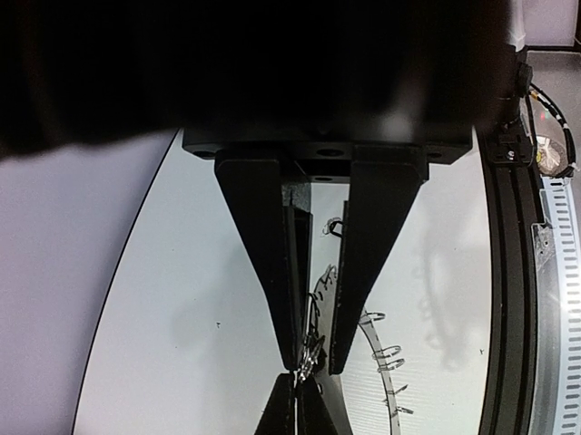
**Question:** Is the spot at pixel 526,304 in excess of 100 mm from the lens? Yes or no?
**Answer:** Yes

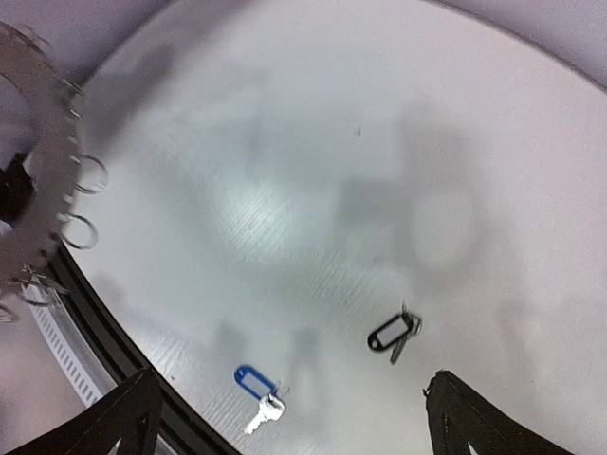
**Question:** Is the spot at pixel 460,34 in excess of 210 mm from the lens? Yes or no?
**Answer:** Yes

